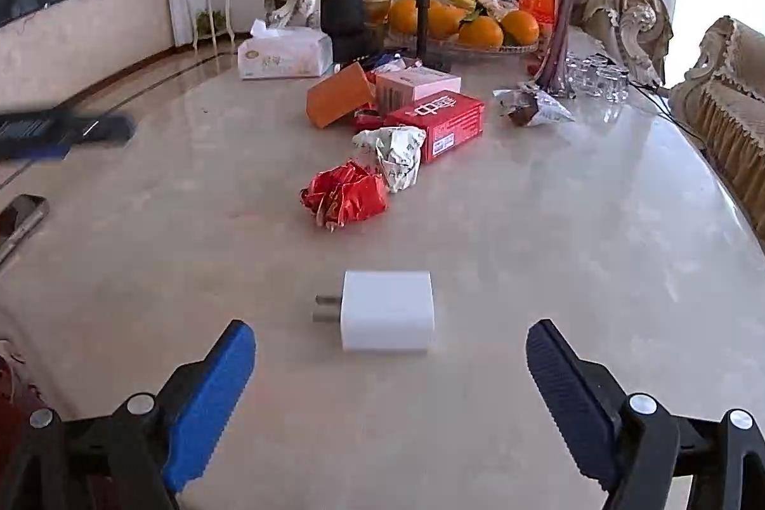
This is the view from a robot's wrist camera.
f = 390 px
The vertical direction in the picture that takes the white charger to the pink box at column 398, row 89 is up.
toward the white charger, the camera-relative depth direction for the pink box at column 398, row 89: closer
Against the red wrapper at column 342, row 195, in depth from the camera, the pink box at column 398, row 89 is farther.
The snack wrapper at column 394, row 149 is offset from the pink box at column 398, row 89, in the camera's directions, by 0.005 m left, 0.083 m down and 0.106 m back.
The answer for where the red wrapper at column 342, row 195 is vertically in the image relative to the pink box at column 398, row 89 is down.
